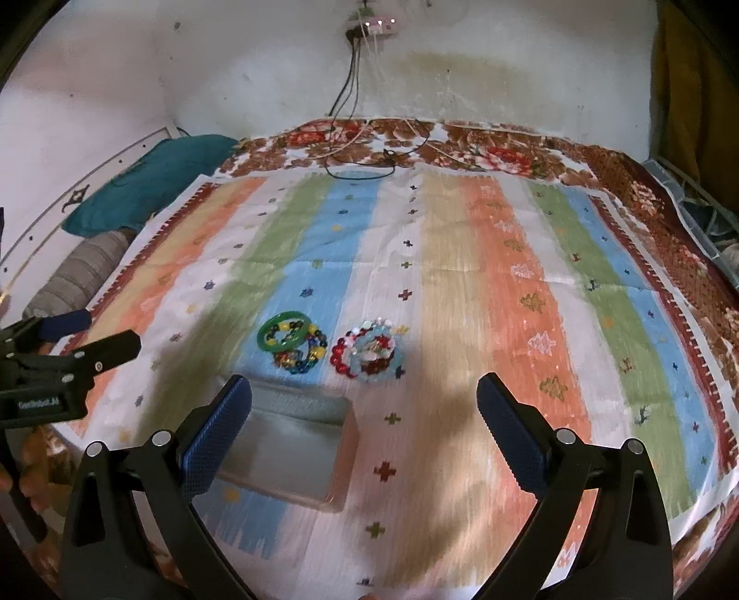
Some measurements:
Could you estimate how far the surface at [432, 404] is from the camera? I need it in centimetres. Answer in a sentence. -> Seen from the camera, the surface at [432, 404] lies at a depth of 27.8 cm.
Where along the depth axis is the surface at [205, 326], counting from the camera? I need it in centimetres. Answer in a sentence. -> The z-distance from the camera to the surface at [205, 326] is 37.3 cm.
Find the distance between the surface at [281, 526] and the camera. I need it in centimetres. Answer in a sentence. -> The surface at [281, 526] lies at roughly 18.8 cm from the camera.
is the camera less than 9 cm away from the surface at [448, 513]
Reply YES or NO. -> NO
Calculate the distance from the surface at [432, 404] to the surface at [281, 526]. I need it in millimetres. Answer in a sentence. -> The surface at [432, 404] and the surface at [281, 526] are 196 mm apart.
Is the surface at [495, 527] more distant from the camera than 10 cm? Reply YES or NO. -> YES
